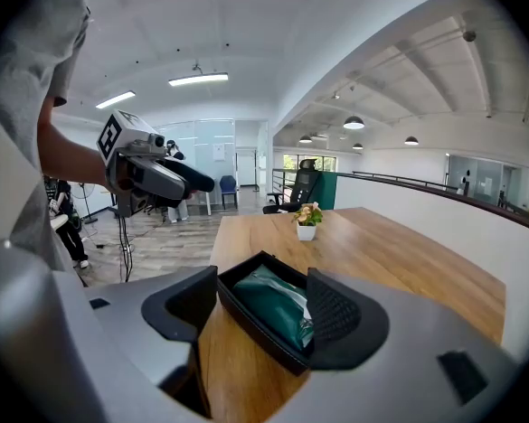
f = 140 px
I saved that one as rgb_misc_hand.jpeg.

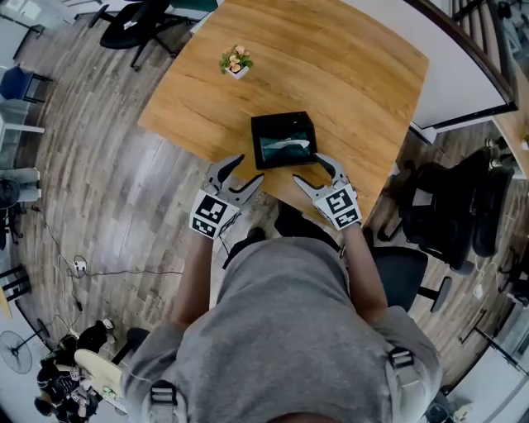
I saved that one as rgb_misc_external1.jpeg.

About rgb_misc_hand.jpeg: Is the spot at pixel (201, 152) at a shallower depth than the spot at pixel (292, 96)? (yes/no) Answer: No
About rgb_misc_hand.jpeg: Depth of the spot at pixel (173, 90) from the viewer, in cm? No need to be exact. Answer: 258 cm
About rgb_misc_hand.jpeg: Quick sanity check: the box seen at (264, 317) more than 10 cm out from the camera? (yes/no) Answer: Yes
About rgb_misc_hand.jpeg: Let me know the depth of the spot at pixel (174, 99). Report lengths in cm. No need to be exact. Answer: 270 cm
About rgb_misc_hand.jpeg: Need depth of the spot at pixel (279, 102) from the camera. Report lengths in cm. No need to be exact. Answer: 291 cm
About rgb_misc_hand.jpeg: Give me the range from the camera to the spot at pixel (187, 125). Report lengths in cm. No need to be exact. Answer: 309 cm
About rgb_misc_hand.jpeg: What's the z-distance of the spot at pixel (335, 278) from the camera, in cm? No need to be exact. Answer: 7 cm
